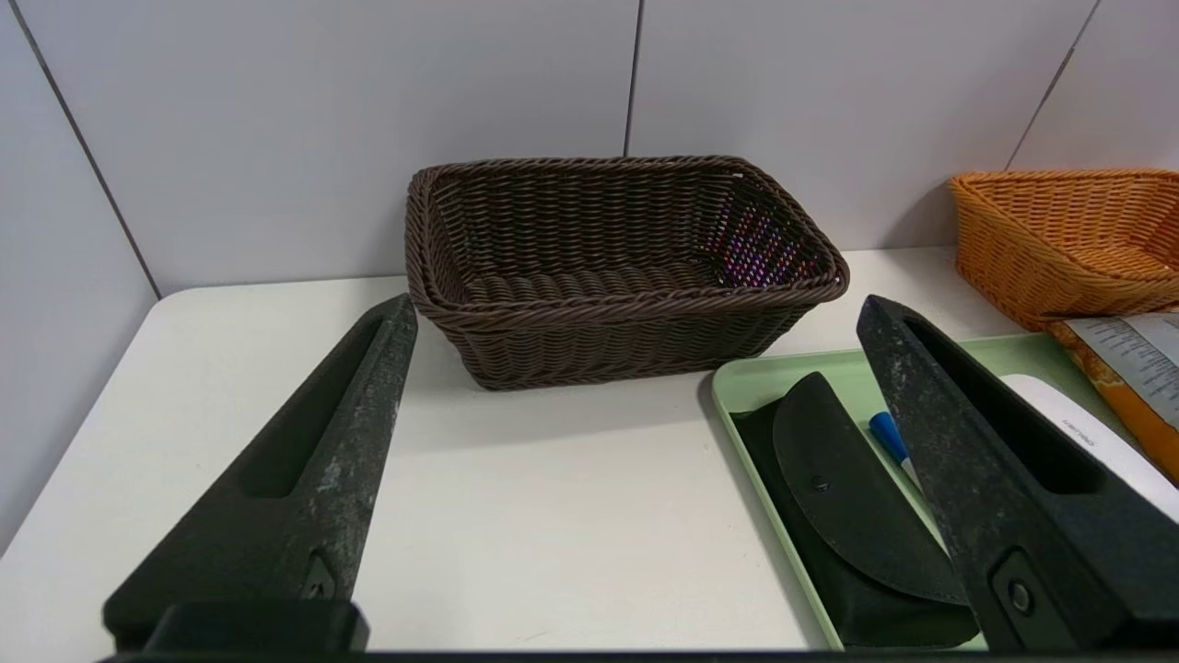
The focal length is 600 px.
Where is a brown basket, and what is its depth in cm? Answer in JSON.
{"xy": [608, 268], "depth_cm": 54.7}
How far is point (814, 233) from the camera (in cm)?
43.9
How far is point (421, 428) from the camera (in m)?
0.41
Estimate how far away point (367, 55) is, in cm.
42.4
